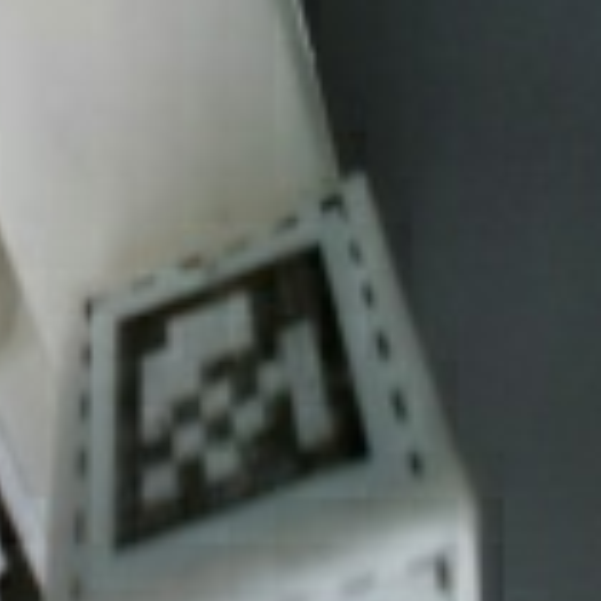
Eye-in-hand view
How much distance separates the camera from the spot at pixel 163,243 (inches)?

3.5 in

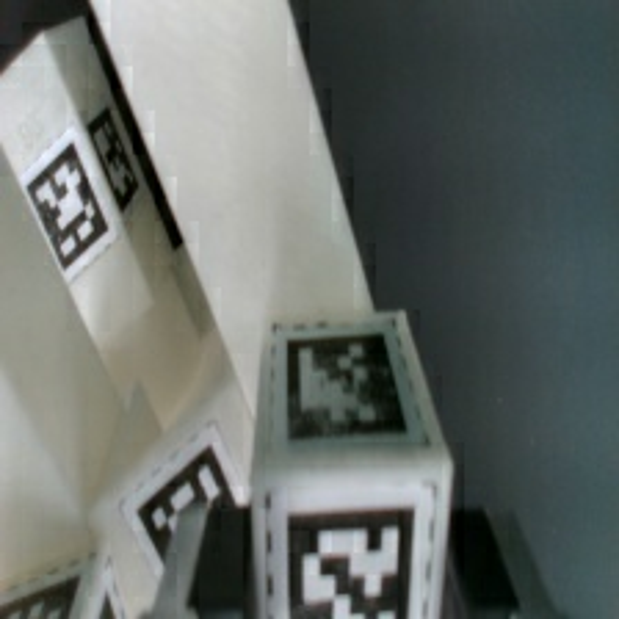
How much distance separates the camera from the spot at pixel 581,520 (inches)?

10.0 in

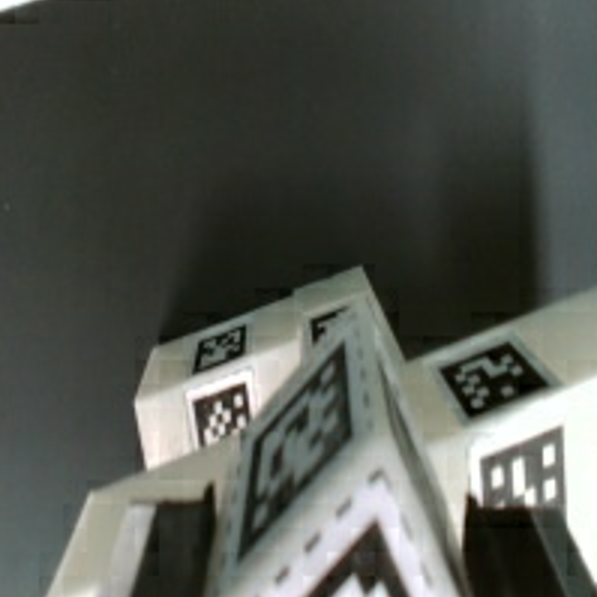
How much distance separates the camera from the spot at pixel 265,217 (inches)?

7.8 in

